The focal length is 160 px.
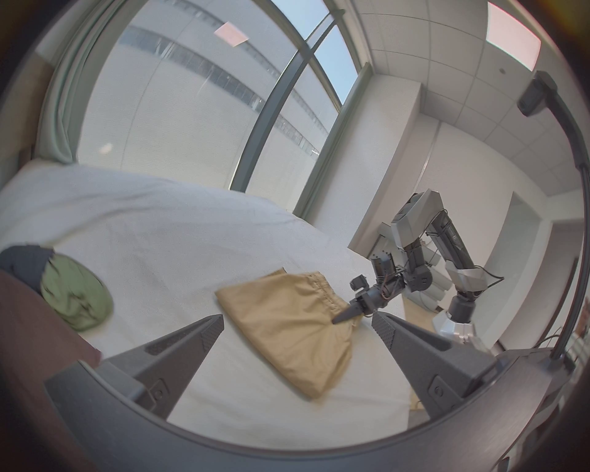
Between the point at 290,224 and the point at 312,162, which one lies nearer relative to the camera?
the point at 290,224

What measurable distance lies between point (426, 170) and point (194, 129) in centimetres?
309.9

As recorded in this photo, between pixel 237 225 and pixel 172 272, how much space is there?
40.1 centimetres

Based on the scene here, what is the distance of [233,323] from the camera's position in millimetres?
247

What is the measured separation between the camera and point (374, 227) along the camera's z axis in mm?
2390

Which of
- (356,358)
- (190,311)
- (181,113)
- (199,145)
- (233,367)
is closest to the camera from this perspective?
(233,367)

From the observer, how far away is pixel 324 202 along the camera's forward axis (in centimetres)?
214.5

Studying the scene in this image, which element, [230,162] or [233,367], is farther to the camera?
[230,162]

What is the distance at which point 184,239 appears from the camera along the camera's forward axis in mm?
389

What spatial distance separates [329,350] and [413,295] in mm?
2473

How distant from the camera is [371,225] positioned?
7.934 ft

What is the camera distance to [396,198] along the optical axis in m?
2.285

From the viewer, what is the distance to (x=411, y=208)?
12.77 inches

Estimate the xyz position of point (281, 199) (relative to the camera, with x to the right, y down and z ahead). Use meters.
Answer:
(-0.164, -0.476, 2.018)

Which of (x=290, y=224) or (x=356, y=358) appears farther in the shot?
(x=290, y=224)

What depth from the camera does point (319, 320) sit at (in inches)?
12.17

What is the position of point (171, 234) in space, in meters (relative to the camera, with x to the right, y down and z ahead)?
(-0.339, -0.004, 0.371)

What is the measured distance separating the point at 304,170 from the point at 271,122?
89.8 cm

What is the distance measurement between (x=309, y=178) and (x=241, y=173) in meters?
0.957

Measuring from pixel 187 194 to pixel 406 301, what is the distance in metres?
2.722

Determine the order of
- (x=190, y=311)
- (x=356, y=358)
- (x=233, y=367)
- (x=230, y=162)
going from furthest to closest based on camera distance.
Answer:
(x=230, y=162)
(x=356, y=358)
(x=190, y=311)
(x=233, y=367)

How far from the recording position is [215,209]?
2.332 feet

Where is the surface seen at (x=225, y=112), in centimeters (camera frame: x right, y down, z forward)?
(-55.0, -98.4, 101.2)
